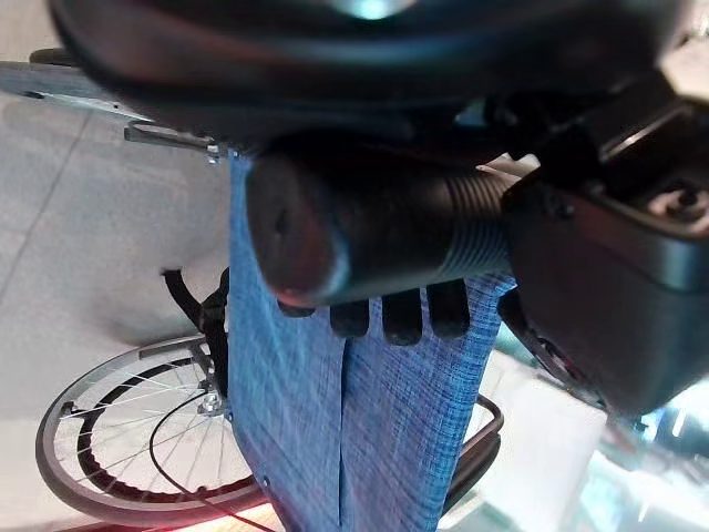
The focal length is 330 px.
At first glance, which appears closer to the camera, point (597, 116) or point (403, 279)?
point (597, 116)

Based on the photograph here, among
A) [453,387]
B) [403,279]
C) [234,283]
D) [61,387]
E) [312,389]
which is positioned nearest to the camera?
[403,279]

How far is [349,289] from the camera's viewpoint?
6.6 cm

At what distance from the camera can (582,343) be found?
70 millimetres

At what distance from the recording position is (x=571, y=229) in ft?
0.20

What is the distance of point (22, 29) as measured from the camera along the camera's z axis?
18.94 inches

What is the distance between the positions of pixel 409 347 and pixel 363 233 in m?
0.17

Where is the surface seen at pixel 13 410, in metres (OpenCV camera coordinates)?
(-0.676, 0.250, 0.623)

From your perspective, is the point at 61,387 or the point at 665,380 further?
the point at 61,387

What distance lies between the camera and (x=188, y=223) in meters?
0.76

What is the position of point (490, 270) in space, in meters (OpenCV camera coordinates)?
(0.033, -0.002, 0.092)

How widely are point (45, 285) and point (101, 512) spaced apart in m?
0.42

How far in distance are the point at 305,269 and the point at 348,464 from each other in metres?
0.28

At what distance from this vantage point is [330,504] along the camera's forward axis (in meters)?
0.32

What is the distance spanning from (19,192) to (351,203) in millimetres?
763

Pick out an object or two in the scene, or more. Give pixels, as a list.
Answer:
- handle (366, 227)

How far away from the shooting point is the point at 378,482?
10.27 inches

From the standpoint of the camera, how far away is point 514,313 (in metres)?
0.10
